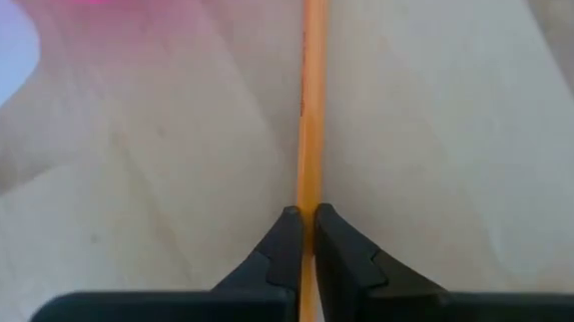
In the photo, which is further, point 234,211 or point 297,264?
point 234,211

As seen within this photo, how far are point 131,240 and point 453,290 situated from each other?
96 millimetres

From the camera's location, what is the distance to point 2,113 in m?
0.09

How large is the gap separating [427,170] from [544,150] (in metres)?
0.03

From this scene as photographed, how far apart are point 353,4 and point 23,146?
0.326 feet

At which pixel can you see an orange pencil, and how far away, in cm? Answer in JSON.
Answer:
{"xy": [309, 108], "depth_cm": 8.8}

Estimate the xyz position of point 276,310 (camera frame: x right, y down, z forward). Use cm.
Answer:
(-0.1, 1.6, 3.3)

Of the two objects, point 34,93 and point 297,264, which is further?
point 34,93

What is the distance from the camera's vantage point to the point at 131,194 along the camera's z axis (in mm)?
91

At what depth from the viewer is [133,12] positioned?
0.280ft

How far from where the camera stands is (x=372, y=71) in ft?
0.29

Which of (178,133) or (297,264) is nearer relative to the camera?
(297,264)

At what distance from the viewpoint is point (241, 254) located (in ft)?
0.31

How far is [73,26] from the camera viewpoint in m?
0.09

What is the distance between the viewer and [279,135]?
89 millimetres

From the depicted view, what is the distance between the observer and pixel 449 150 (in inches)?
3.55

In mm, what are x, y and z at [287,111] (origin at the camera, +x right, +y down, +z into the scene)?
(0, -14, 89)
